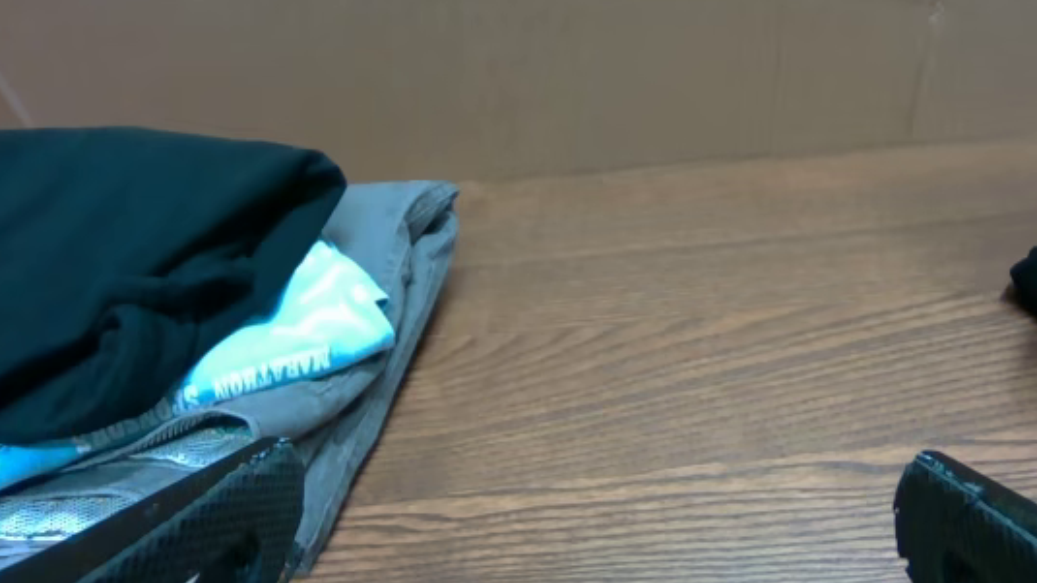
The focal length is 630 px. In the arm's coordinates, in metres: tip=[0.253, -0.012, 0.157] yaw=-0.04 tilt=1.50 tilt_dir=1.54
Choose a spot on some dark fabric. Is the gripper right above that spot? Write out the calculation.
Dark fabric: pixel (152, 227)
Going straight down, the gripper lands: below the picture
Error right in the picture: about -0.208 m
Error up in the picture: about 0.184 m
Picture right, in the arm's axes = (cos(yaw), sin(yaw)) = (cos(-0.04), sin(-0.04)) = (0.999, -0.040)
Picture up, in the arm's axes = (-sin(yaw), cos(yaw)) = (0.040, 0.999)
Move = error right * picture right + error up * picture up = -0.208 * (0.999, -0.040) + 0.184 * (0.040, 0.999) = (-0.200, 0.192) m
New position = tip + move = (0.253, -0.012) + (-0.200, 0.192) = (0.053, 0.180) m
Distance to move = sqrt((-0.200)^2 + 0.192^2) = 0.277 m
Lined up (within 0.02 m)? 0.277 >= 0.02, so no
